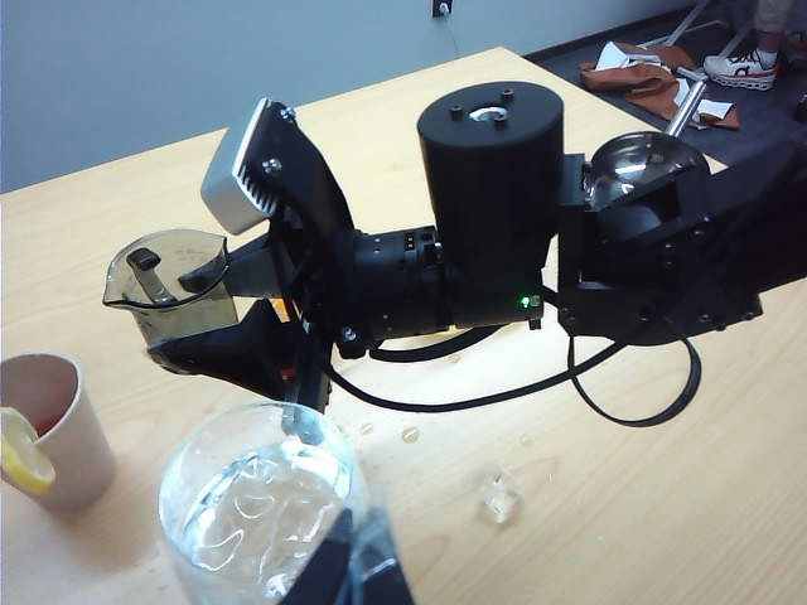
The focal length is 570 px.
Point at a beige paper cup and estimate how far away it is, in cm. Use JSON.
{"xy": [43, 385], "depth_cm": 37.5}
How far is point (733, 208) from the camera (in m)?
0.24
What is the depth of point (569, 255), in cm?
25.9
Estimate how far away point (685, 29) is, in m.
3.16
